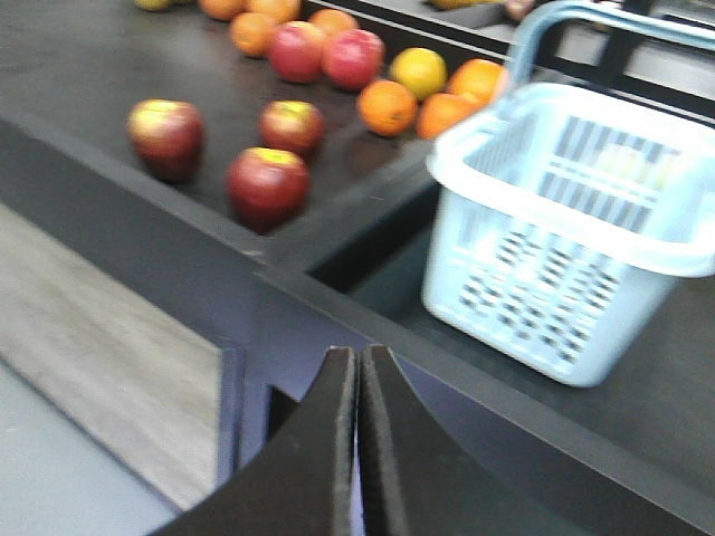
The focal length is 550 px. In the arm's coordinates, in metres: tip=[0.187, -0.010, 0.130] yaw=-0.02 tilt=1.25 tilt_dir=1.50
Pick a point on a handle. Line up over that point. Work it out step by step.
Handle: at (698, 38)
Spot straight below the gripper: below the image
Offset right in the image ≈ 0.241 m
Offset up in the image ≈ 0.319 m
Image right, in the arm's axes = (cos(yaw), sin(yaw)) = (cos(-0.02), sin(-0.02)) = (1.000, -0.020)
Image up, in the arm's axes = (-sin(yaw), cos(yaw)) = (0.020, 1.000)
Move = offset right × image right + offset up × image up = 0.241 × (1.000, -0.020) + 0.319 × (0.020, 1.000) = (0.247, 0.314) m
Goal = tip + move = (0.187, -0.010) + (0.247, 0.314) = (0.434, 0.304) m
Distance to move = √(0.247² + 0.314²) = 0.400 m
Lined up to begin with (within 0.02 m)? 0.400 ≥ 0.02, so no
